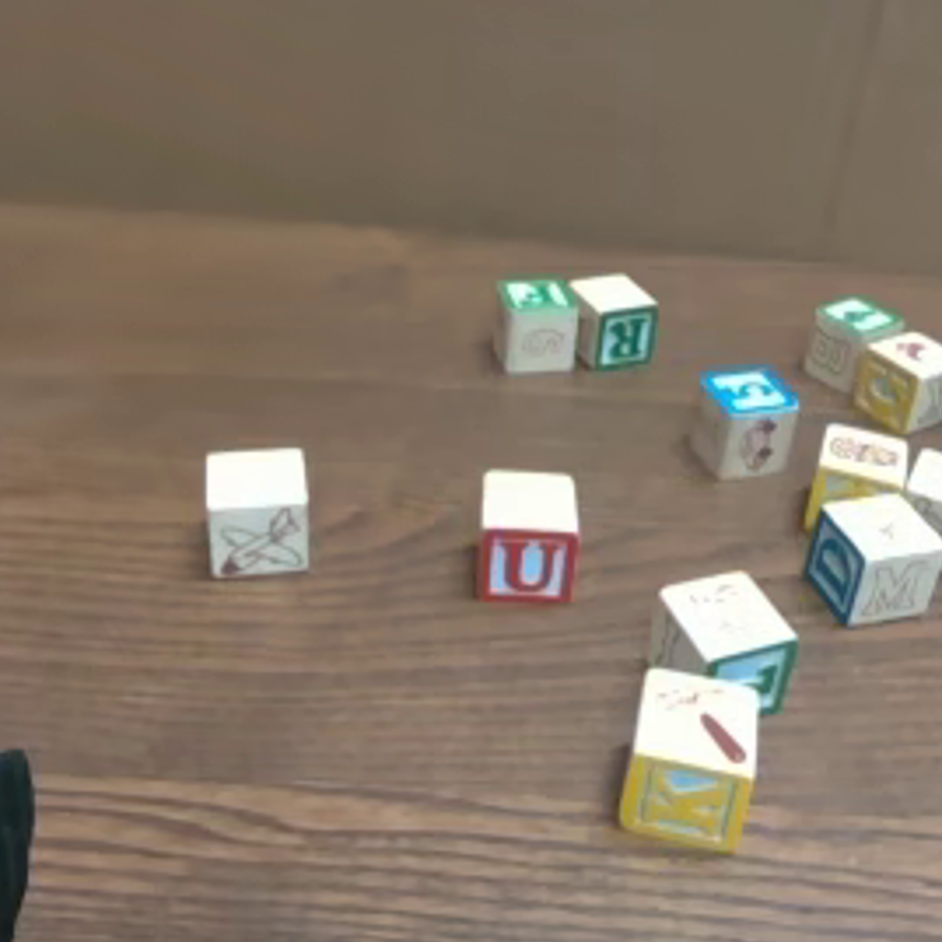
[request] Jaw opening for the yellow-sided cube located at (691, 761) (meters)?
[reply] 0.029m
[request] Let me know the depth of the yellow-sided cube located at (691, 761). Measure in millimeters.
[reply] 271mm
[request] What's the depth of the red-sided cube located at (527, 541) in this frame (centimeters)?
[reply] 34.6cm
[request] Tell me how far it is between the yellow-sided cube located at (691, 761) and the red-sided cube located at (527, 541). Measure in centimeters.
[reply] 9.6cm
